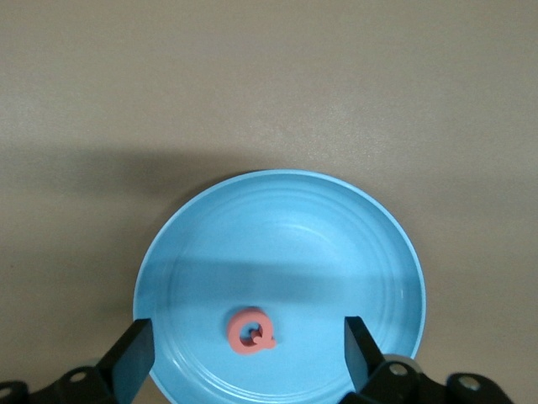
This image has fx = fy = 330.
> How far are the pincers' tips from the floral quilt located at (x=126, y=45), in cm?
There isn't a floral quilt in this view.
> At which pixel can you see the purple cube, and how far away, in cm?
The camera can't see the purple cube from here.
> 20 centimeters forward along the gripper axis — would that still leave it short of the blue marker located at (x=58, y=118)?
I can't spot any blue marker.
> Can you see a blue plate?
Yes
